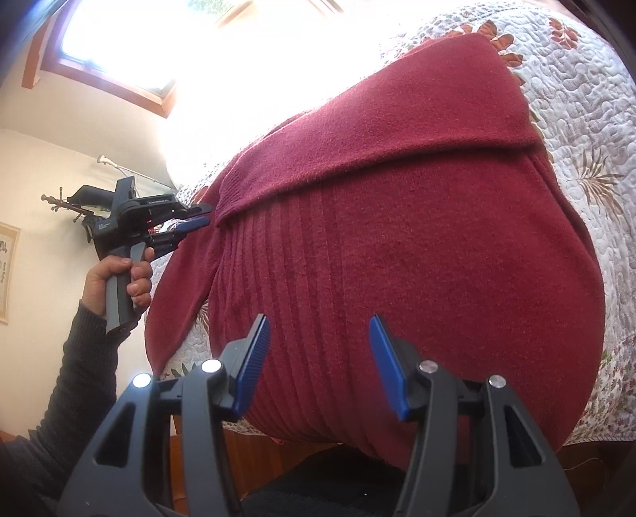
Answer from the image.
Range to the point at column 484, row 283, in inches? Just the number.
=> 5.5
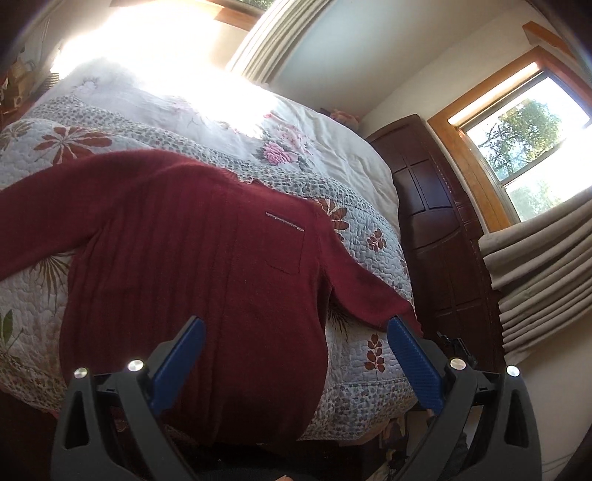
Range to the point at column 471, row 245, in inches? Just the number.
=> 33.3
